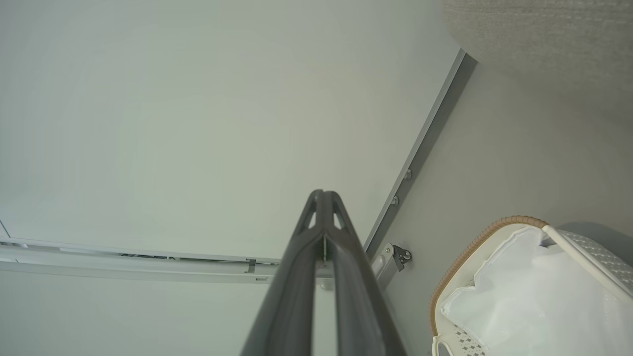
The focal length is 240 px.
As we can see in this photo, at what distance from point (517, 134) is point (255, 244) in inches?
30.83

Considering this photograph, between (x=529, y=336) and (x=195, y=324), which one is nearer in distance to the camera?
(x=529, y=336)

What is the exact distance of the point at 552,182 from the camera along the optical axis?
1.350 feet

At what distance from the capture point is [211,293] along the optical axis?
2.291ft

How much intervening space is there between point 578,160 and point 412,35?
396mm

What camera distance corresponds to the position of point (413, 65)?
57.5cm

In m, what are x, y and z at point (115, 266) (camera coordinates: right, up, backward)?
(-0.586, -0.260, -0.690)

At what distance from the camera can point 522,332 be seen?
37.5cm

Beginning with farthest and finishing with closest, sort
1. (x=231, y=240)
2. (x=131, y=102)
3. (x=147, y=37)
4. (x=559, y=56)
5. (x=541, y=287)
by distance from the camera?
(x=231, y=240) → (x=131, y=102) → (x=147, y=37) → (x=541, y=287) → (x=559, y=56)

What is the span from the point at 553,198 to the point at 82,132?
98.2 cm

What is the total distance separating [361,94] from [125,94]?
0.542 metres

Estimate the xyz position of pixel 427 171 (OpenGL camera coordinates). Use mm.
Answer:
(340, 19, -739)

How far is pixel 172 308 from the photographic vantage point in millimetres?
634

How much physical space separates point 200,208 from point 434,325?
25.86 inches

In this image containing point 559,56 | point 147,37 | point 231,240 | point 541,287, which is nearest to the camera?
point 559,56

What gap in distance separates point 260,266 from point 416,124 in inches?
27.05

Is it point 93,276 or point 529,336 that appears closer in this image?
point 529,336

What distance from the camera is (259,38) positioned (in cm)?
51.1

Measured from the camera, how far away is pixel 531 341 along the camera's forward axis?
360 millimetres

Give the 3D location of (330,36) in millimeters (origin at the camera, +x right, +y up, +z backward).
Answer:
(33, 309, -524)

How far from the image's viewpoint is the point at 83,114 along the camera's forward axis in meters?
0.528

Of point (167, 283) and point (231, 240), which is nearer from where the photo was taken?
point (167, 283)

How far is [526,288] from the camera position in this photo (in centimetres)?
38.0
